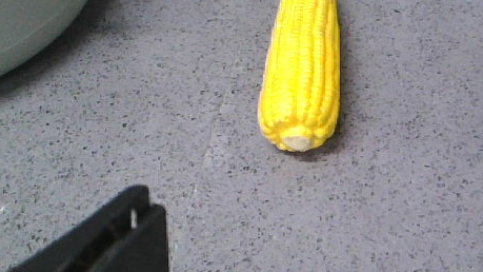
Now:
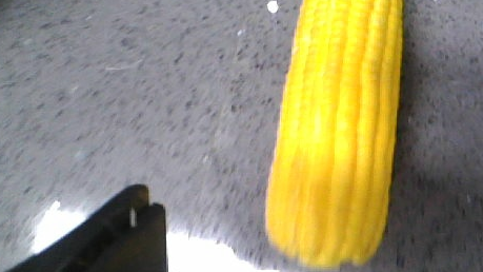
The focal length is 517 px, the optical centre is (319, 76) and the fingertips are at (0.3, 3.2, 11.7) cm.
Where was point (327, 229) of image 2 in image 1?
[299, 102]
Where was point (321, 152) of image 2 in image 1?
[292, 65]
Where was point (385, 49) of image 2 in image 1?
[327, 23]
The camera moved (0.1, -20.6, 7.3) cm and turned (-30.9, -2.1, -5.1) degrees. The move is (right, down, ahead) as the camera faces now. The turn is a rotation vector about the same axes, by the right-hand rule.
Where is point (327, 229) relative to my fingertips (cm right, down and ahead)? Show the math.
Match in image 1: (299, 102)
Lens distortion: small
With the camera's turn undone = (299, 102) rotated by (30.9, 2.1, 5.1) degrees = (328, -200)
Shift in y = -200 − 229 = -429 px
Pixels from centre = -200 − 76 = -276 px
Depth = (focal length × move down − pixels from centre × move ahead) / shift = (517 × (-20.6) − (-276) × 7.3) / (-429) = (-10650.2 − (-2014.8)) / (-429) = -8635.4 / (-429) = 20.1 cm
Right of the camera = (x − centre x) × depth / focal length = (327 − 319) × 20.1 / 517 = 0.3 cm
Down from the camera = (y − centre y) × depth / focal length = (229 − 76) × 20.1 / 517 = 5.9 cm
From the fingertips = (right, down, depth) − fingertips = (0.3, 5.9, 20.1) − (0.3, 3.2, 11.7) = (0.0, 2.7, 8.4) cm
Between the fingers? no
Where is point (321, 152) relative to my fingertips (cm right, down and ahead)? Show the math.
Match in image 1: (292, 65)
Lens distortion: small
With the camera's turn undone = (292, 65) rotated by (30.9, 2.1, 5.1) degrees = (324, -250)
Shift in y = -250 − 152 = -402 px
Pixels from centre = -250 − 76 = -326 px
Depth = (focal length × move down − pixels from centre × move ahead) / shift = (517 × (-20.6) − (-326) × 7.3) / (-402) = (-10650.2 − (-2379.8)) / (-402) = -8270.4 / (-402) = 20.6 cm
Right of the camera = (x − centre x) × depth / focal length = (321 − 319) × 20.6 / 517 = 0.1 cm
Down from the camera = (y − centre y) × depth / focal length = (152 − 76) × 20.6 / 517 = 3.0 cm
From the fingertips = (right, down, depth) − fingertips = (0.1, 3.0, 20.6) − (0.3, 3.2, 11.7) = (-0.2, -0.2, 8.9) cm
Between the fingers? no
